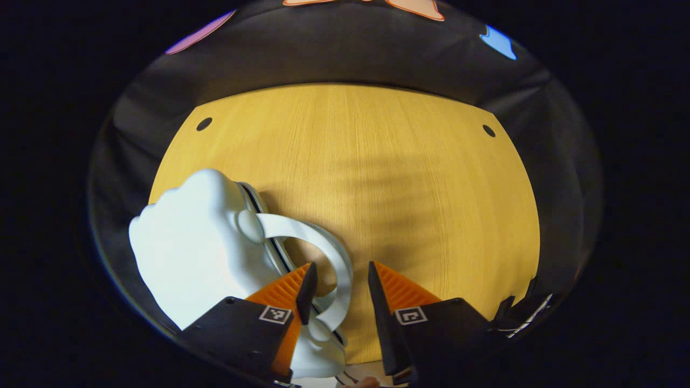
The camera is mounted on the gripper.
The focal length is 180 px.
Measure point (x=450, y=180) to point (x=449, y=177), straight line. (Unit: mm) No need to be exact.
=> 10 mm
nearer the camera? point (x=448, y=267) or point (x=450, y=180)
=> point (x=448, y=267)
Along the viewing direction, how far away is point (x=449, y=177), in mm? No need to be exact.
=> 330 mm
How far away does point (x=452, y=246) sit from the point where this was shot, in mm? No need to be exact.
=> 281 mm
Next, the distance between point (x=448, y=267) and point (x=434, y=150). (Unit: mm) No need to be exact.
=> 290 mm
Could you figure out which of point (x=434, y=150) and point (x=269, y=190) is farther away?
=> point (x=434, y=150)
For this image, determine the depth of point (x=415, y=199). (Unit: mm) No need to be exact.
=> 308 mm
